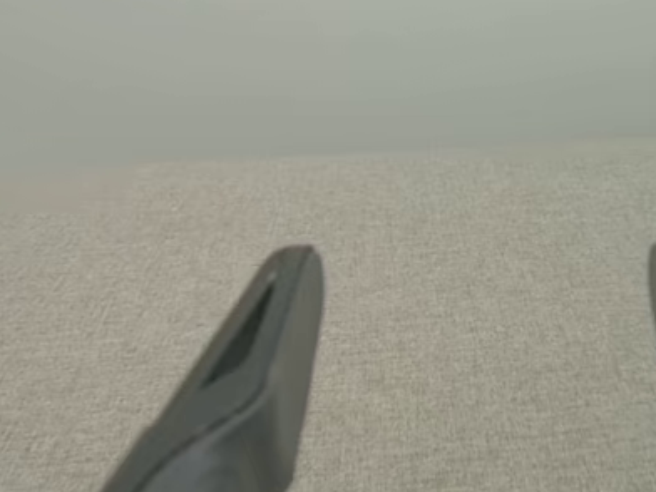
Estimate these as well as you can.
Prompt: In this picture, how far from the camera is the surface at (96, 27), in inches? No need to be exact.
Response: 28 in from the camera.

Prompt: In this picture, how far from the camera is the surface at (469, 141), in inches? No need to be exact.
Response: 30 in from the camera.

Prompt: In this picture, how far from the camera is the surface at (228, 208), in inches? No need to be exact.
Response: 17 in from the camera.

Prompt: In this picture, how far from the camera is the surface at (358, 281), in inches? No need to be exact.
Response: 14 in from the camera.

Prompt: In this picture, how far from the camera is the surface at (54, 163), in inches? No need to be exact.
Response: 31 in from the camera.

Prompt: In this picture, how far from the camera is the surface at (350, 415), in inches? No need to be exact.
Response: 11 in from the camera.

